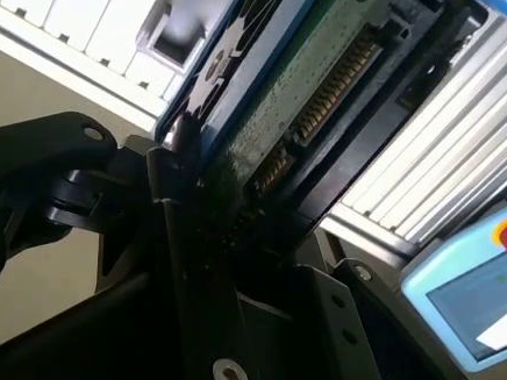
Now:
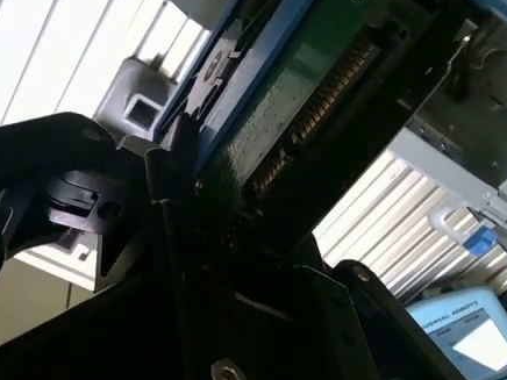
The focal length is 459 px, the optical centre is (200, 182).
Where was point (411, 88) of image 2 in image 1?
on the gripper
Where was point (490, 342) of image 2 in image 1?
out of view
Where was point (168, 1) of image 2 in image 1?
out of view
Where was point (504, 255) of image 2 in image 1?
out of view
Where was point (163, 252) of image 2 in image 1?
on the gripper
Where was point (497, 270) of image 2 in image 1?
out of view
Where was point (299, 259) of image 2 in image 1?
on the gripper
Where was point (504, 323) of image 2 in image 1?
out of view
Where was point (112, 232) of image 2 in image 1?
on the gripper
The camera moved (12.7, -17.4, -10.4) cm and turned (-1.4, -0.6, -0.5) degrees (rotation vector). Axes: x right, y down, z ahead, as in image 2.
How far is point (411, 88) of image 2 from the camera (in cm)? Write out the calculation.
Match in image 1: it moves with the camera, so can't triangulate
Depth ~ 8.7 cm
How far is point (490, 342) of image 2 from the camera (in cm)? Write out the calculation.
Match in image 1: out of view, so can't triangulate
Depth ~ 58.0 cm
